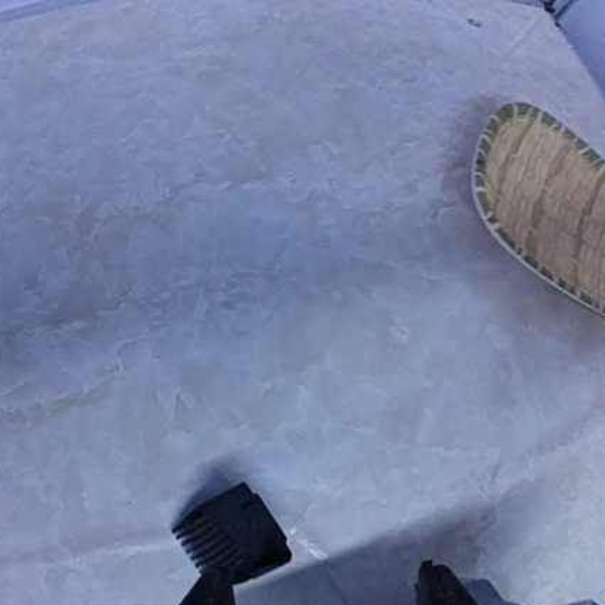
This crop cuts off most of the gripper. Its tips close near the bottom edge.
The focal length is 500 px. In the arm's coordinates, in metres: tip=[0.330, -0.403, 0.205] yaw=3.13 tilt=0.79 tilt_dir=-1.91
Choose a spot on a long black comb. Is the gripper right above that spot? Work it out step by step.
Long black comb: pixel (231, 534)
Where the gripper would land: (228, 524)
Offset right in the picture ≈ 0.002 m
Offset up in the picture ≈ -0.006 m
Picture right, in the arm's axes = (cos(yaw), sin(yaw)) = (cos(3.13), sin(3.13)) = (-1.000, 0.012)
Picture up, in the arm's axes = (-sin(yaw), cos(yaw)) = (-0.012, -1.000)
Move = offset right * picture right + offset up * picture up = 0.002 * (-1.000, 0.012) + (-0.006) * (-0.012, -1.000) = (-0.002, 0.006) m
New position = tip + move = (0.330, -0.403) + (-0.002, 0.006) = (0.328, -0.397) m
Length of the move = sqrt((-0.002)^2 + 0.006^2) = 0.006 m
Lined up (within 0.02 m)? 0.006 < 0.02, so yes
